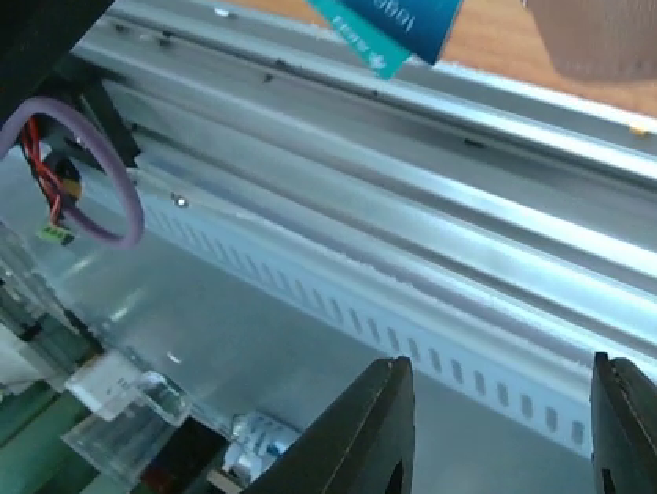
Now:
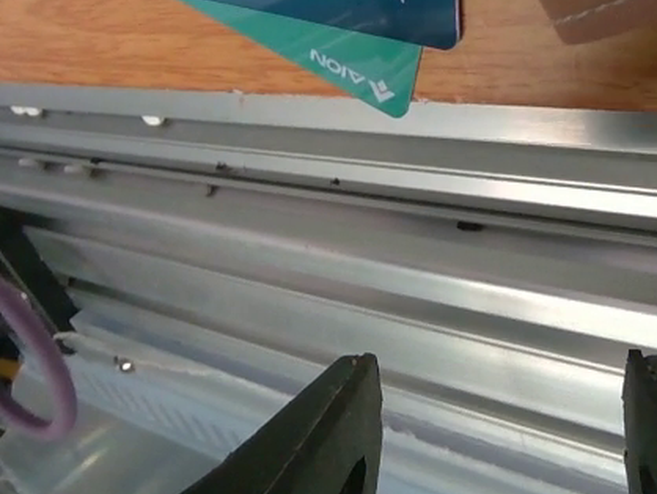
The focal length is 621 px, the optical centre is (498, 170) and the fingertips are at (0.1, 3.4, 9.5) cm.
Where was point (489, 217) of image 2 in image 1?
[490, 140]
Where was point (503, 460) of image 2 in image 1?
[476, 311]
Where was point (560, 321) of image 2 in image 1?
[533, 226]
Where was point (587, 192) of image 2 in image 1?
[564, 136]
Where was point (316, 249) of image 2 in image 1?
[351, 142]
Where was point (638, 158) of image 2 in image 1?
[602, 120]
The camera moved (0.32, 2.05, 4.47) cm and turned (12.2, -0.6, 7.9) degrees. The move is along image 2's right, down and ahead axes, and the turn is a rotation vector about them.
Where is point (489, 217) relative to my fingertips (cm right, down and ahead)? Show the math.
Match in image 1: (490, 140)
Lens distortion: small
With the camera's turn undone = (490, 140) rotated by (-12.2, 0.6, -7.9) degrees = (502, 274)
Disparity in y = 274 - 217 = 57 px
Pixels from centre = 274 - 170 = 104 px
Depth = (focal length * move down - pixels from centre * move ahead) / disparity = (621 * 2.05 - 104 * 4.47) / 57 = (1273.05 - 464.88) / 57 = 808.17 / 57 = 14.2 cm
Right of the camera = (x - centre x) * depth / focal length = (489 - 498) * 14.2 / 621 = -0.2 cm
Down from the camera = (y - centre y) * depth / focal length = (217 - 170) * 14.2 / 621 = 1.1 cm
From the fingertips = (right, down, depth) - fingertips = (-0.2, 1.1, 14.2) - (0.1, 3.4, 9.5) = (-0.3, -2.3, 4.7) cm
Between the fingers? no
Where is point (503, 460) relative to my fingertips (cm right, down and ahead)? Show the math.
Match in image 1: (476, 311)
Lens distortion: small
With the camera's turn undone = (476, 311) rotated by (-12.2, 0.6, -7.9) degrees = (512, 460)
Disparity in x = 512 - 503 = 9 px, too small to triangulate
Estimated depth ~ 16.0 cm
Right of the camera = (x - centre x) * depth / focal length = (503 - 498) * 16.0 / 621 = 0.1 cm
Down from the camera = (y - centre y) * depth / focal length = (460 - 170) * 16.0 / 621 = 7.5 cm
From the fingertips = (right, down, depth) - fingertips = (0.1, 7.5, 16.0) - (0.1, 3.4, 9.5) = (0.0, 4.1, 6.5) cm
Between the fingers? no
